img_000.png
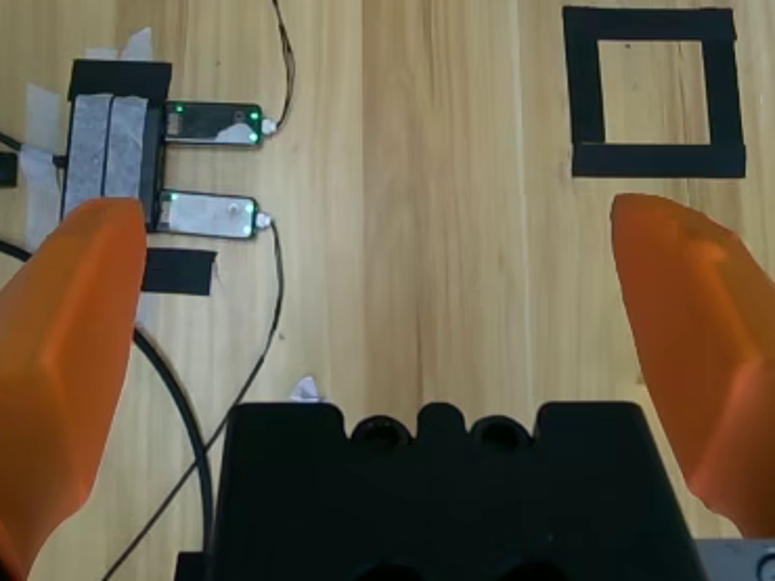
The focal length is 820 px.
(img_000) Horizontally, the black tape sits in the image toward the right.
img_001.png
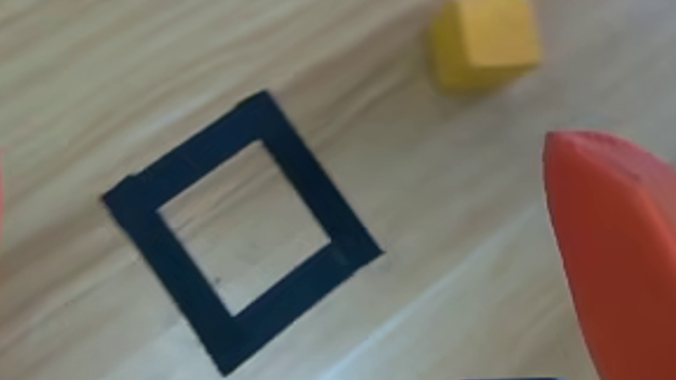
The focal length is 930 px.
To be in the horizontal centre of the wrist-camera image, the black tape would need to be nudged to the right.
